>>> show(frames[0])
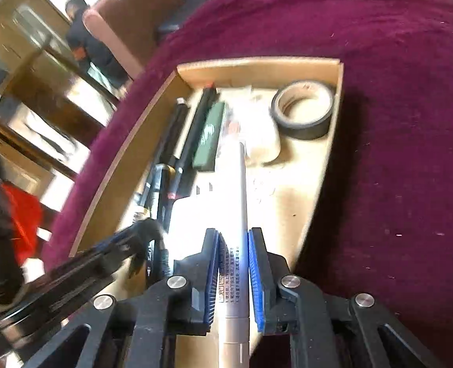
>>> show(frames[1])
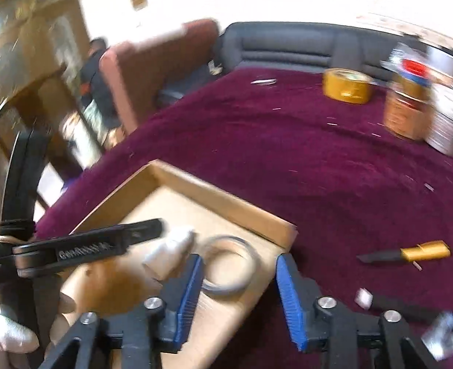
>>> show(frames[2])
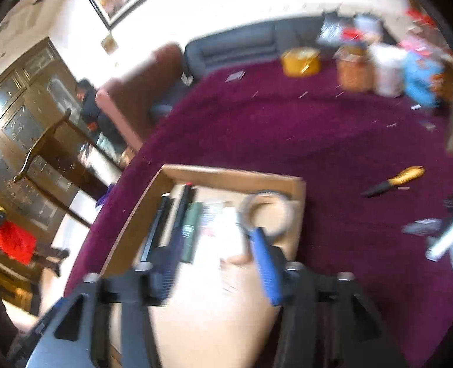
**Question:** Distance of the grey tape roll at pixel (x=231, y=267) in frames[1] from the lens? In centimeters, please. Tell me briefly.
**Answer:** Around 19.8cm.

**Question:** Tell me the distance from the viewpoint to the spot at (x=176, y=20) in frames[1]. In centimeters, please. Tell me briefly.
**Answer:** Estimated at 162.2cm.

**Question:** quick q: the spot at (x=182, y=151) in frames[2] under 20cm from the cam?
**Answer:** no

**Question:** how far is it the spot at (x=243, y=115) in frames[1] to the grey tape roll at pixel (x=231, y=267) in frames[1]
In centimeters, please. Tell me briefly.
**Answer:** That's roughly 29.3cm.

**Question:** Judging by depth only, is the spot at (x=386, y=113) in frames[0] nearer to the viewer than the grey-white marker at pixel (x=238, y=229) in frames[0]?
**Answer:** no

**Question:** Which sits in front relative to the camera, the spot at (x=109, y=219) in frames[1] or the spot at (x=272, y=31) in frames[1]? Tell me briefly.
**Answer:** The spot at (x=109, y=219) in frames[1] is nearer the lens.

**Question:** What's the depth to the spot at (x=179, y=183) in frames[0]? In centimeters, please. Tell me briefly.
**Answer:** 20.3cm or so.

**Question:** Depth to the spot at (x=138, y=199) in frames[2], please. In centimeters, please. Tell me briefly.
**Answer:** Somewhere near 28.8cm.

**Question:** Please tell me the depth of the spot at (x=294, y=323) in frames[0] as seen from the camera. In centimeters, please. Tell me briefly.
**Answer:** Around 6.5cm.

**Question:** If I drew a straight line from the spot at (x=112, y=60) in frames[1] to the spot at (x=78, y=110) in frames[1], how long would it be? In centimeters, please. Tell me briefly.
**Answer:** Roughly 43.5cm in a straight line.

